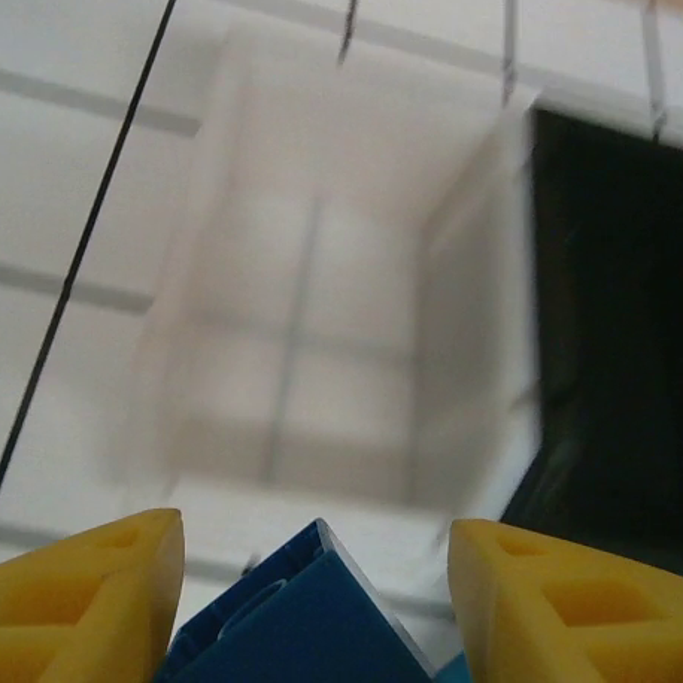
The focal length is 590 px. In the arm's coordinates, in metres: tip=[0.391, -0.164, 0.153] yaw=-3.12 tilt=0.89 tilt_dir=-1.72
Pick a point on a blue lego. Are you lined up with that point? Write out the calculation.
Blue lego: at (303, 619)
Where the gripper would land if it went straight down: (311, 544)
Offset right in the picture ≈ -0.001 m
Offset up in the picture ≈ -0.011 m
Picture right, in the arm's axes = (cos(yaw), sin(yaw)) = (cos(-3.12), sin(-3.12)) = (-1.000, -0.022)
Picture up, in the arm's axes = (-sin(yaw), cos(yaw)) = (0.022, -1.000)
Move = offset right · picture right + offset up · picture up = -0.001 · (-1.000, -0.022) + (-0.011) · (0.022, -1.000) = (0.001, 0.011) m
New position = tip + move = (0.391, -0.164) + (0.001, 0.011) = (0.392, -0.153) m
Distance to move = √(0.001² + 0.011²) = 0.011 m
Lined up (within 0.02 m)? 0.011 < 0.02, so yes
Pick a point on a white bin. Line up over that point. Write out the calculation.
White bin: at (336, 358)
Where the gripper would land if it went straight down: (311, 544)
Offset right in the picture ≈ 0.042 m
Offset up in the picture ≈ 0.086 m
Picture right, in the arm's axes = (cos(yaw), sin(yaw)) = (cos(-3.12), sin(-3.12)) = (-1.000, -0.022)
Picture up, in the arm's axes = (-sin(yaw), cos(yaw)) = (0.022, -1.000)
Move = offset right · picture right + offset up · picture up = 0.042 · (-1.000, -0.022) + 0.086 · (0.022, -1.000) = (-0.040, -0.087) m
New position = tip + move = (0.391, -0.164) + (-0.040, -0.087) = (0.351, -0.251) m
Distance to move = √((-0.040)² + (-0.087)²) = 0.096 m
Lined up already (within 0.02 m)? 0.096 ≥ 0.02, so no
